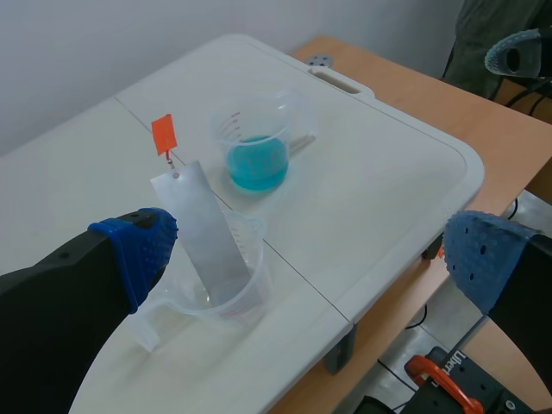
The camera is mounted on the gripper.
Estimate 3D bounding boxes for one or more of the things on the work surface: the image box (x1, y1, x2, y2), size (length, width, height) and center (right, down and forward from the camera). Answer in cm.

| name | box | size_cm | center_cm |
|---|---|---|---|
| clear plastic measuring cup | [211, 90, 317, 191] | [18.3, 9.3, 8.0] | [0.4, -10.4, 44.1] |

